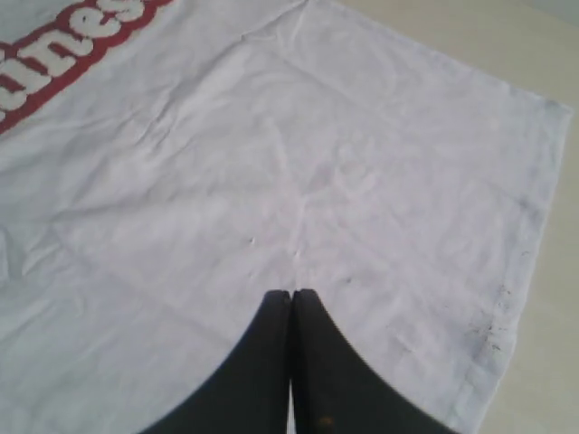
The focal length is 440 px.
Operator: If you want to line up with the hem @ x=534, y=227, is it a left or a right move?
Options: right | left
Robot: right
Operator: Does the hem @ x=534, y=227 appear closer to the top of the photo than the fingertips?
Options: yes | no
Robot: yes
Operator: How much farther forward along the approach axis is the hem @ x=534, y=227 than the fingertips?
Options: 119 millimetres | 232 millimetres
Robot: 232 millimetres
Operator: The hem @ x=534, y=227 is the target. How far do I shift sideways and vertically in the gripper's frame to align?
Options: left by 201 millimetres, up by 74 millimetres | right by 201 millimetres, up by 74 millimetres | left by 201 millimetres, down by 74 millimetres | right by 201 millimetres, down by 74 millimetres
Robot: right by 201 millimetres, down by 74 millimetres
